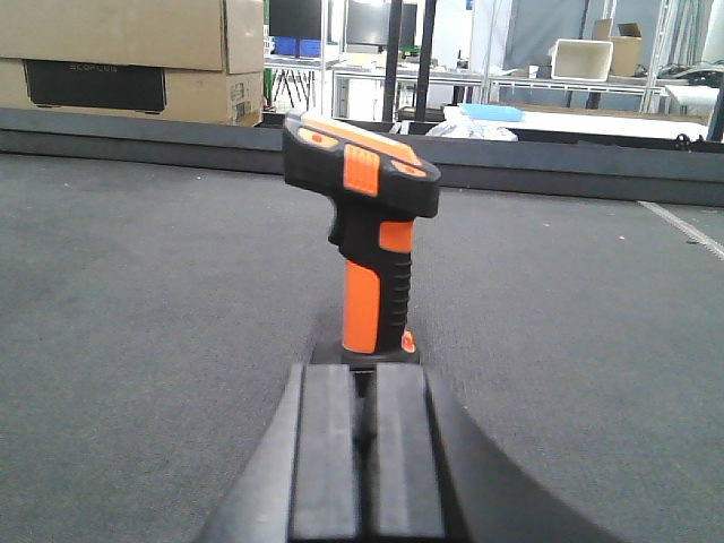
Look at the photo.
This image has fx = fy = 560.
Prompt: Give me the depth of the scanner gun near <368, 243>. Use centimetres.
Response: 35.4 cm

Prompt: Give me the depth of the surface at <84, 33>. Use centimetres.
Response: 94.7 cm

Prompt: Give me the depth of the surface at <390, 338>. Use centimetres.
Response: 37.9 cm

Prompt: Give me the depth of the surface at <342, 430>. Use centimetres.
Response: 8.9 cm

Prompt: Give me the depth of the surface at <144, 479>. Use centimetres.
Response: 31.0 cm

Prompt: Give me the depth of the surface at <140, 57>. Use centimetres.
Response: 95.8 cm

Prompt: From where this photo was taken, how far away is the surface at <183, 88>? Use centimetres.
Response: 98.1 cm

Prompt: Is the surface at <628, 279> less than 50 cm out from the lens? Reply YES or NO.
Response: NO

